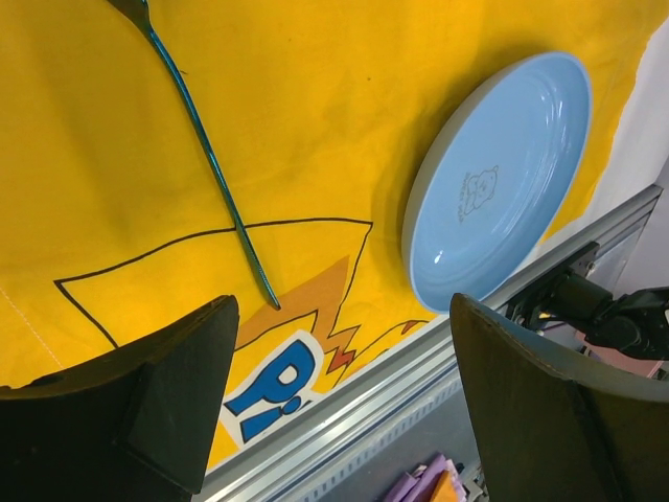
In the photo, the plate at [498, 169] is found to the right of the gripper.
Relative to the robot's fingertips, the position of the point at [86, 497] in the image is lower.
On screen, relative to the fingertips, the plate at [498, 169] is higher.
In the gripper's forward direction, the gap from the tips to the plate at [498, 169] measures 16.8 cm.
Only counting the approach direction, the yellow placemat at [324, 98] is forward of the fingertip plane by 9.7 cm.
